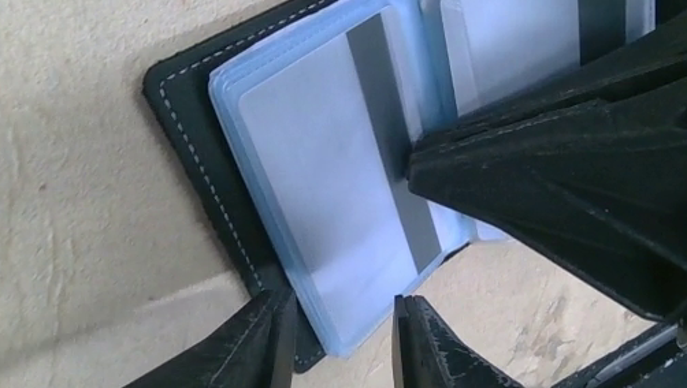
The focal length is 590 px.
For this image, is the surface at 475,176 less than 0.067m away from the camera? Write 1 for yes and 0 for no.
0
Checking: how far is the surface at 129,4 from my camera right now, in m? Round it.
About 0.13m
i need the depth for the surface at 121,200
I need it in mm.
About 141mm
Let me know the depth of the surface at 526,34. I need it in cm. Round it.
About 16cm
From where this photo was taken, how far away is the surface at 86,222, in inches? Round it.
About 5in
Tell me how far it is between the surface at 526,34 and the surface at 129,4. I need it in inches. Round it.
About 4in
